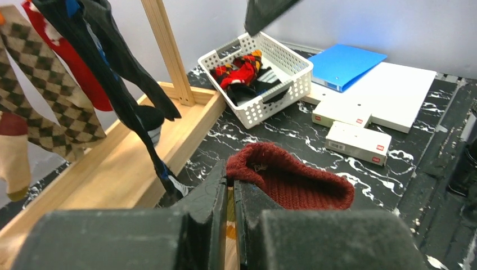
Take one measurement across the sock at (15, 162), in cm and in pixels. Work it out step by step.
Physical size ≈ 16.1 cm
Opposite edges: (15, 115), (15, 201)
Apparent size = 201 - 115 = 86 px
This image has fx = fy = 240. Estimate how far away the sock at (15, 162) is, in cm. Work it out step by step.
Distance from the camera = focal length · physical size / apparent size = 240 · 16.1 / 86 = 44.9 cm
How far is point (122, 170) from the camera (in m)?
0.589
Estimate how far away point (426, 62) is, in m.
0.650
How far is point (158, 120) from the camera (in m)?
0.370
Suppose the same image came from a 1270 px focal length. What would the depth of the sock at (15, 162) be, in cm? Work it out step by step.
Distance from the camera = focal length · physical size / apparent size = 1270 · 16.1 / 86 = 237.8 cm
